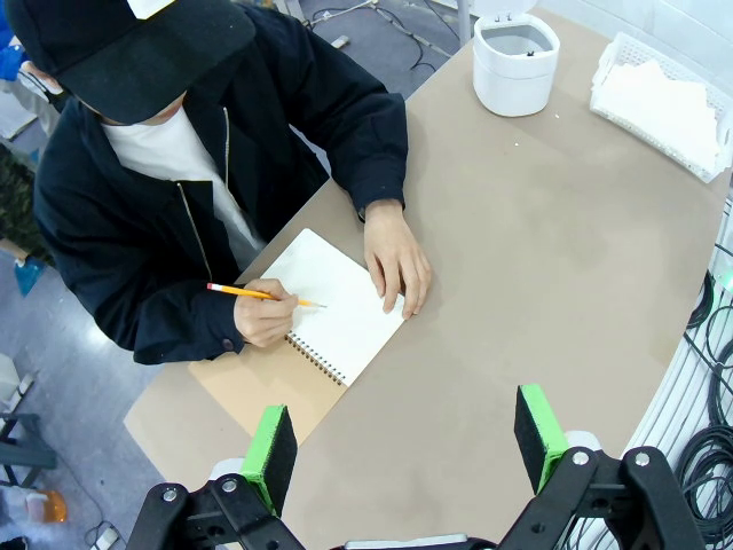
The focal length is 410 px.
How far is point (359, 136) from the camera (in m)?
0.595
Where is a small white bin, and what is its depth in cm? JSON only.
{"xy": [515, 45], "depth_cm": 61.7}
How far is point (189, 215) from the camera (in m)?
0.576
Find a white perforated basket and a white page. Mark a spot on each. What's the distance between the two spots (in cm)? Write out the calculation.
White perforated basket: at (627, 50), depth ≈ 62.8 cm
White page: at (347, 332), depth ≈ 55.9 cm
Difference in the image plane ≈ 77.0 cm
Depth difference = 62.8 − 55.9 = 6.9 cm
Straight-line distance = √(difference in the image plane² + depth difference²) = √(77.0² + 6.9²) = 77.3 cm
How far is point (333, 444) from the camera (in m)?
0.510
